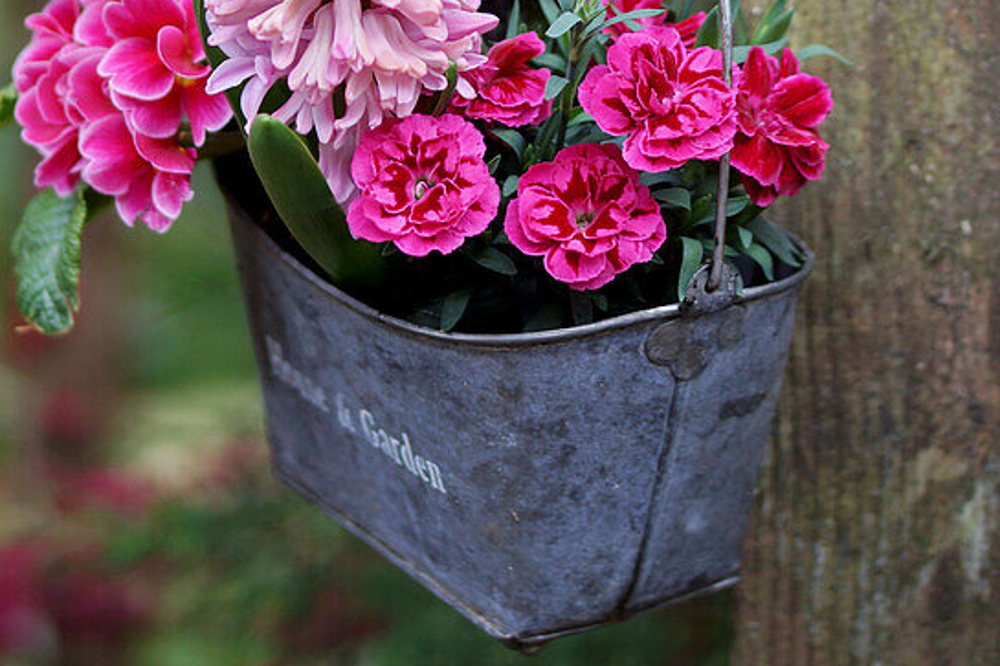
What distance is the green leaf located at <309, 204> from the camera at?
approx. 54.1 cm
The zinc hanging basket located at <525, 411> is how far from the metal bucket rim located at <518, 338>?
approx. 2.2 cm
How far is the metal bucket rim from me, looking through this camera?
approx. 51.7 cm
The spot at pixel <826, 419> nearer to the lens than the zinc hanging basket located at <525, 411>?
nope
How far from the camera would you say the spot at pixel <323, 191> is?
approx. 54.0 cm
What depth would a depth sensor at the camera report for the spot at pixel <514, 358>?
approx. 52.4 cm
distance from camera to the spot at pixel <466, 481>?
approx. 54.7 cm
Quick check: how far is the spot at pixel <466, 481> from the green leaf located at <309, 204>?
approx. 7.5 cm
